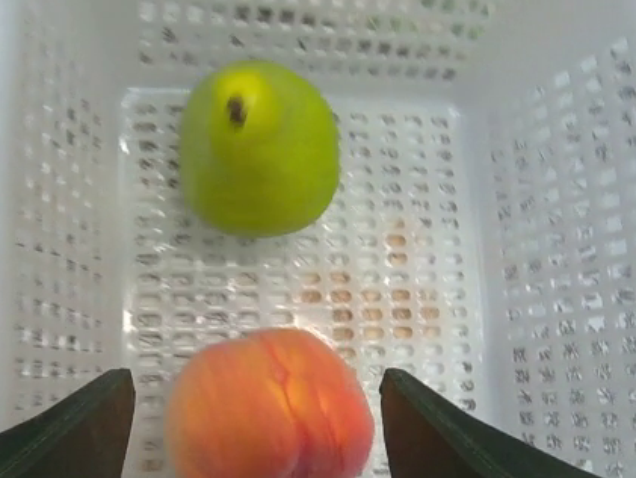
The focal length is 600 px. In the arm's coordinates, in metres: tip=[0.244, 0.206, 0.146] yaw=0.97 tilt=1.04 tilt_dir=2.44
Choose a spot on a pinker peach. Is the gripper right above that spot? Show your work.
Pinker peach: pixel (268, 415)
Going straight down, the gripper lands at: (227, 390)
Error right in the picture: about 0.013 m
Error up in the picture: about -0.009 m
Picture right, in the arm's axes = (cos(yaw), sin(yaw)) = (cos(0.97), sin(0.97)) = (0.565, 0.825)
Picture up, in the arm's axes = (-sin(yaw), cos(yaw)) = (-0.825, 0.565)
Move = error right * picture right + error up * picture up = 0.013 * (0.565, 0.825) + (-0.009) * (-0.825, 0.565) = (0.015, 0.006) m
New position = tip + move = (0.244, 0.206) + (0.015, 0.006) = (0.259, 0.212) m
Length of the move = sqrt(0.015^2 + 0.006^2) = 0.016 m
Lined up (within 0.02 m)? 0.016 < 0.02, so yes
